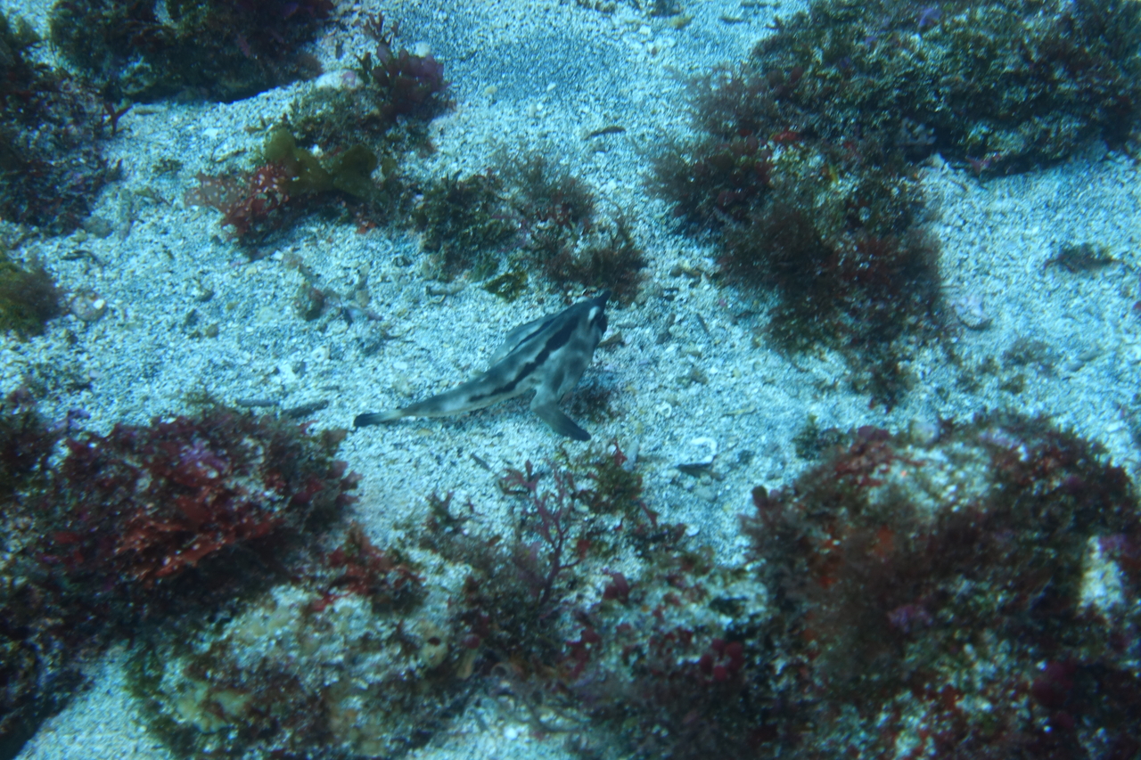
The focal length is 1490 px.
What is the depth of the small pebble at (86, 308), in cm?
141.8
